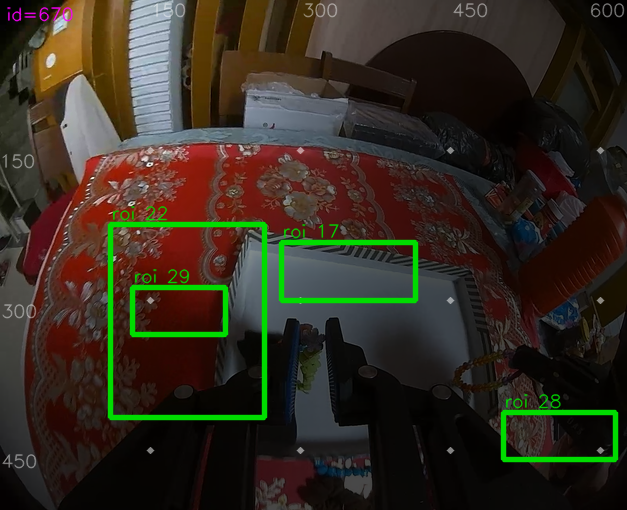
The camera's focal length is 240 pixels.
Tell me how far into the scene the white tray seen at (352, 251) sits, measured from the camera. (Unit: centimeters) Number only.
29
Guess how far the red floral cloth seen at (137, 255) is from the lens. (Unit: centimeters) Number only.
25
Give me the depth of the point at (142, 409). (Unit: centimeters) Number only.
16
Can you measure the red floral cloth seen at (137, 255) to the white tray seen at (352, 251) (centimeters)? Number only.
28
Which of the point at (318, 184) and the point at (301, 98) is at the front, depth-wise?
point at (318, 184)
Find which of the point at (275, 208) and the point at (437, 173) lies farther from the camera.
point at (437, 173)
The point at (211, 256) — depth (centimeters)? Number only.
28
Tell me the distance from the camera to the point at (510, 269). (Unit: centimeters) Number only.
39
